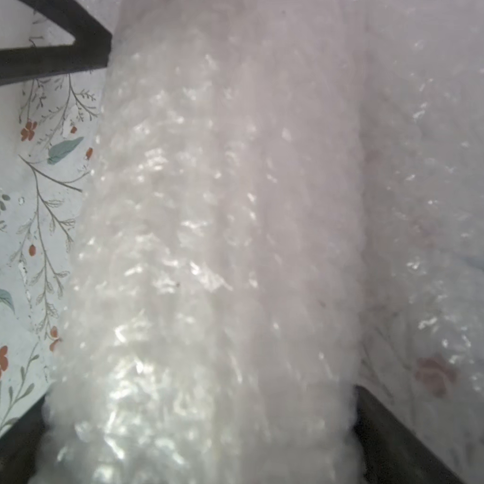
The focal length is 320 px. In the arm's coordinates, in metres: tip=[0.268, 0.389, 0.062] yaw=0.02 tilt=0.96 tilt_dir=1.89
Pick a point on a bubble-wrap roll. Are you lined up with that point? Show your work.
Bubble-wrap roll: pixel (172, 221)
Where the gripper would land if it went straight down: (251, 402)
Error right in the image: about 0.010 m (measured parallel to the ground, though from here the point appears left of the landing spot)
Error up in the image: about 0.037 m
Image right, in the arm's axes = (cos(yaw), sin(yaw)) = (cos(0.02), sin(0.02)) = (1.000, 0.020)
Image up, in the arm's axes = (-sin(yaw), cos(yaw)) = (-0.020, 1.000)
Move = error right * image right + error up * image up = 0.010 * (1.000, 0.020) + 0.037 * (-0.020, 1.000) = (0.009, 0.037) m
Goal = tip + move = (0.268, 0.389) + (0.009, 0.037) = (0.277, 0.426) m
Distance to move = sqrt(0.009^2 + 0.037^2) = 0.038 m
Lined up (within 0.02 m)? 0.038 >= 0.02, so no
